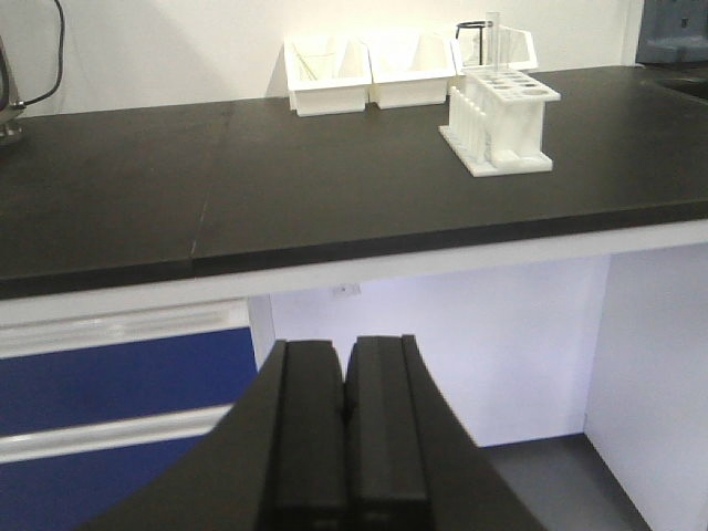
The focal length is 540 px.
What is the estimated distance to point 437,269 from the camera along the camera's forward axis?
60.4 centimetres

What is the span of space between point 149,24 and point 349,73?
16.76 inches

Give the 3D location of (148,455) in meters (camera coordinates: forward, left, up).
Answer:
(0.677, 0.236, -0.266)

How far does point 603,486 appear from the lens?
115.8 centimetres

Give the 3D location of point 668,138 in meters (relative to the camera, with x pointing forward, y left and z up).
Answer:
(0.777, -0.465, 0.144)

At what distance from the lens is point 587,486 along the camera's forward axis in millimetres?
1160

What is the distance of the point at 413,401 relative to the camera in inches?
3.82

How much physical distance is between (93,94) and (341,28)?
0.557m

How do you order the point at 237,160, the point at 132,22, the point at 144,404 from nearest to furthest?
the point at 144,404 < the point at 237,160 < the point at 132,22

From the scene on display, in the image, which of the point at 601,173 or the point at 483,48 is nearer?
the point at 601,173

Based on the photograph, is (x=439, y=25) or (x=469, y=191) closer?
(x=469, y=191)

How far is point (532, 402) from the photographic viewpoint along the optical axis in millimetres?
1213

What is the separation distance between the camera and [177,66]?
118.6 centimetres

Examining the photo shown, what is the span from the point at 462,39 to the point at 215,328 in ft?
2.656

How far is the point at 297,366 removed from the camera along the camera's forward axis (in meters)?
0.112

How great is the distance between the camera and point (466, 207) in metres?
0.622

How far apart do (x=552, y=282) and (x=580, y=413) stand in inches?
14.57

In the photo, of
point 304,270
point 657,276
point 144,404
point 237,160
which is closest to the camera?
point 304,270

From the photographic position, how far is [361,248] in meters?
0.572

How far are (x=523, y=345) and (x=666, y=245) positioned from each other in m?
0.562

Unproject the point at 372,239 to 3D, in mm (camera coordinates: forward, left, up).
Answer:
(569, -33, 1)

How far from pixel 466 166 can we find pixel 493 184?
0.069 m
